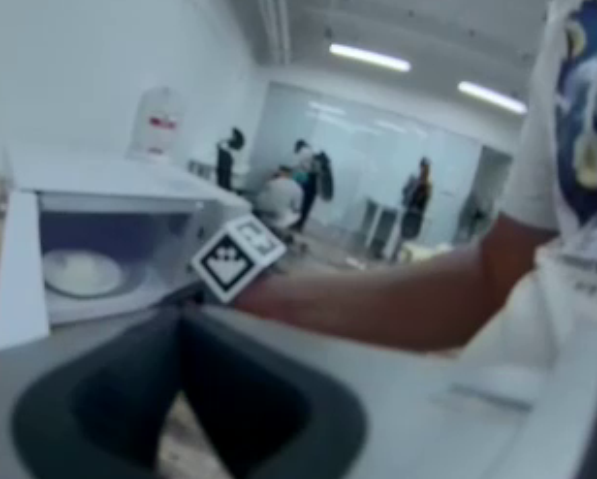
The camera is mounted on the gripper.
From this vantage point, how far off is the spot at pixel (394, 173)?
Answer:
17.0 feet
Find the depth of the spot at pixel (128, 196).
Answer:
1.2 feet
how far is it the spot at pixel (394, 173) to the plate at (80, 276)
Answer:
17.4 feet
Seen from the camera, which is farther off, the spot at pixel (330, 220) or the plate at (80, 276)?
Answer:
the spot at pixel (330, 220)
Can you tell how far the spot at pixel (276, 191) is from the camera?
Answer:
11.5 feet
